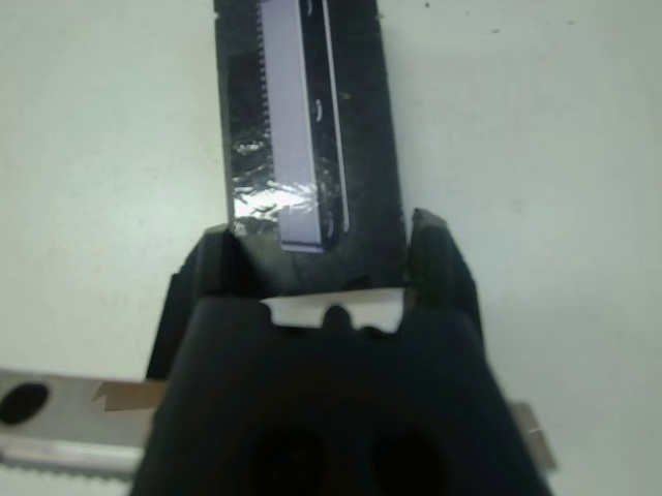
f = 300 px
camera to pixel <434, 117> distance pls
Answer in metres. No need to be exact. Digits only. 0.14
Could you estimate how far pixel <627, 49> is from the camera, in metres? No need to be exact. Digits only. 0.14
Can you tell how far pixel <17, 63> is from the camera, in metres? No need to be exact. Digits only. 0.16
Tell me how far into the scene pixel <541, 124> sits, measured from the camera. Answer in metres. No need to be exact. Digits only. 0.14
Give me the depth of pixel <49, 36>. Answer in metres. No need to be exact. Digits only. 0.16
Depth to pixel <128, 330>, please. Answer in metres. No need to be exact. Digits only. 0.14
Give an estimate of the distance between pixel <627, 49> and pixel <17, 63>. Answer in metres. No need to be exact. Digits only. 0.32
